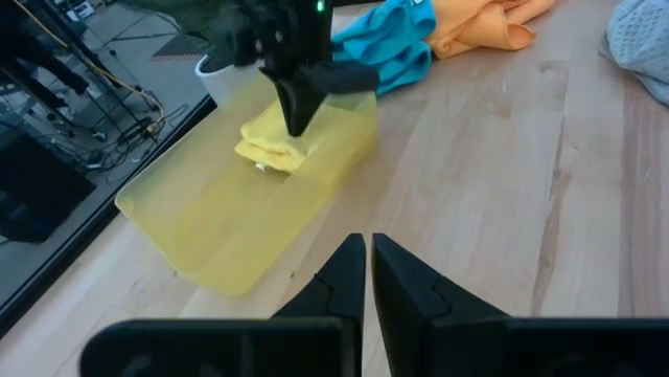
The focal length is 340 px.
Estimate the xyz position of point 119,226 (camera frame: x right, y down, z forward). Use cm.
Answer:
(-28.5, 4.6, 43.9)

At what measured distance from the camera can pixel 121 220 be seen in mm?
446

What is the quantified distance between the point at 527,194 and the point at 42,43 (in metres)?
3.351

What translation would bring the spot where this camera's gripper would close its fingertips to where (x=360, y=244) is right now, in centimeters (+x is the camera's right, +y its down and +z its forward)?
(-0.4, -0.4, -1.4)

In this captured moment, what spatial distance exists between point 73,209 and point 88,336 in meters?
2.251

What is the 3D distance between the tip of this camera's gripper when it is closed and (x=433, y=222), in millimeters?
205

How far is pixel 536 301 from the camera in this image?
23.5 centimetres

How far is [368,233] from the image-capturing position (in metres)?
0.315

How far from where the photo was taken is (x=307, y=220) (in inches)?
13.42

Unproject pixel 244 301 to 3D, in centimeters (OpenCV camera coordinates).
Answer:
(-8.5, 10.0, 30.8)

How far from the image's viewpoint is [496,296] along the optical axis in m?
0.245

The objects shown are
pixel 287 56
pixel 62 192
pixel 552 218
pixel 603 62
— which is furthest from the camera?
pixel 62 192

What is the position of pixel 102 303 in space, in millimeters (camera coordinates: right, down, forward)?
(-253, 120, 362)

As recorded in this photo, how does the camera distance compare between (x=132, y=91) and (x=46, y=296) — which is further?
(x=132, y=91)

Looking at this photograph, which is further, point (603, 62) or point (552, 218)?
point (603, 62)

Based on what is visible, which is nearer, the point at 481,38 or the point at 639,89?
the point at 639,89

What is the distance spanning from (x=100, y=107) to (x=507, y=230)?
10.912ft

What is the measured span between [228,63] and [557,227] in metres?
0.455

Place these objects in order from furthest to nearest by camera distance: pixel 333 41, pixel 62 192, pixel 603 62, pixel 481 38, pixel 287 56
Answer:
1. pixel 62 192
2. pixel 333 41
3. pixel 481 38
4. pixel 603 62
5. pixel 287 56

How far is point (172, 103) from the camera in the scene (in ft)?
8.604

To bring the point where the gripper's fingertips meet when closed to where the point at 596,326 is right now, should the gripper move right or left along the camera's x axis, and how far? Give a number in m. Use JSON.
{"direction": "right", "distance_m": 0.017}

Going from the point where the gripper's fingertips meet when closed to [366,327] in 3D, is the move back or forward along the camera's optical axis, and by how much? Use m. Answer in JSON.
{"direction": "forward", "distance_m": 0.150}

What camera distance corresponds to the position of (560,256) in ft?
0.816

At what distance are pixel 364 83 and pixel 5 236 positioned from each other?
99.23 inches

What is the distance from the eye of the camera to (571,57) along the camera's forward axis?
1.246ft

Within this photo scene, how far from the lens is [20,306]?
389 mm

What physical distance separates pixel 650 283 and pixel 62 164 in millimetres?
2630
